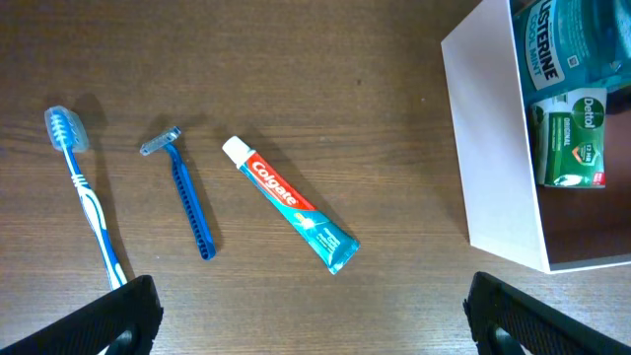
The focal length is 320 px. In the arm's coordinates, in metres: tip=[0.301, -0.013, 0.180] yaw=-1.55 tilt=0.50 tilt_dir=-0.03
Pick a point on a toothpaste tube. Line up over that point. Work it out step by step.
Toothpaste tube: pixel (333, 246)
Spot straight below the gripper: (309, 227)
Offset right in the image ~ 0.022 m
Offset up in the image ~ -0.016 m
Image right, in the arm's axes = (cos(yaw), sin(yaw)) = (cos(-1.55), sin(-1.55)) = (0.021, -1.000)
Image up, in the arm's axes = (-sin(yaw), cos(yaw)) = (1.000, 0.021)
Move = offset right * image right + offset up * image up = 0.022 * (0.021, -1.000) + (-0.016) * (1.000, 0.021) = (-0.016, -0.022) m
Target = tip + move = (0.301, -0.013) + (-0.016, -0.022) = (0.285, -0.035) m
Length of the move = sqrt((-0.016)**2 + (-0.022)**2) = 0.027 m
Lined up before the move (within 0.02 m)? 0.027 >= 0.02, so no
